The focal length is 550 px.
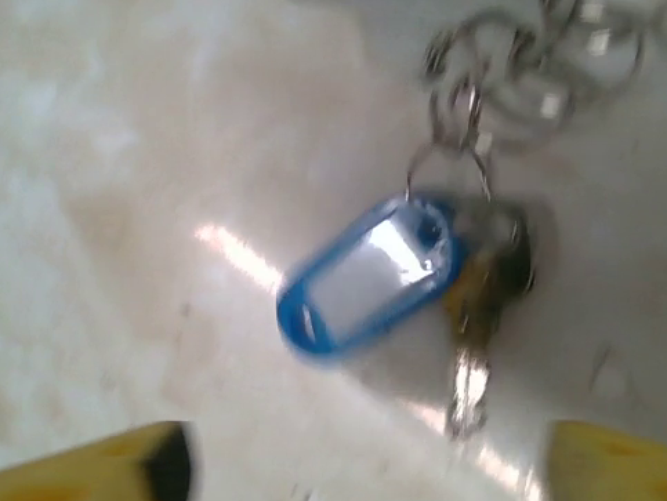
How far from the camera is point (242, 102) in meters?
0.127

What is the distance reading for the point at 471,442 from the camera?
0.115m

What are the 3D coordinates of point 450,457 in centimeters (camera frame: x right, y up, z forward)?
(2.6, -4.5, 11.7)

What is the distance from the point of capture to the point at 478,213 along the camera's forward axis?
0.354 feet

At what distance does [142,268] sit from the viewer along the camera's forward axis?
145mm

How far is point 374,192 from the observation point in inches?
4.60

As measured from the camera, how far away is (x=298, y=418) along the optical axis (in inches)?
5.18

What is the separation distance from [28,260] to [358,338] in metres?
0.106

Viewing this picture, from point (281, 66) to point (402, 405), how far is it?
80 millimetres

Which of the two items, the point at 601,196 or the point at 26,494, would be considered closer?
the point at 26,494

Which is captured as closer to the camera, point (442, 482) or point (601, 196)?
point (601, 196)

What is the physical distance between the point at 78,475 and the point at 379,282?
64mm

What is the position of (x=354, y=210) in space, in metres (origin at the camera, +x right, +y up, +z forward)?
(0.005, 0.009, 0.119)

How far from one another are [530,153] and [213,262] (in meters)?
0.078

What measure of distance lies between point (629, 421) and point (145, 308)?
117mm

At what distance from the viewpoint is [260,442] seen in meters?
0.137

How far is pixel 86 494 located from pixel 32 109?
121 mm

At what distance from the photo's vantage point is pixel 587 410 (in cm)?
10.5

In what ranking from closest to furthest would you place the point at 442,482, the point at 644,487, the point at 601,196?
1. the point at 644,487
2. the point at 601,196
3. the point at 442,482

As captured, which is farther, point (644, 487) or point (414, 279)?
point (414, 279)

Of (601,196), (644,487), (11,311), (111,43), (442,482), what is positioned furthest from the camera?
(11,311)

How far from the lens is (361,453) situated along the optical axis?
126 mm

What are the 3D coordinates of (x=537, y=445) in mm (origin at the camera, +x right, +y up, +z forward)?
(42, -40, 110)
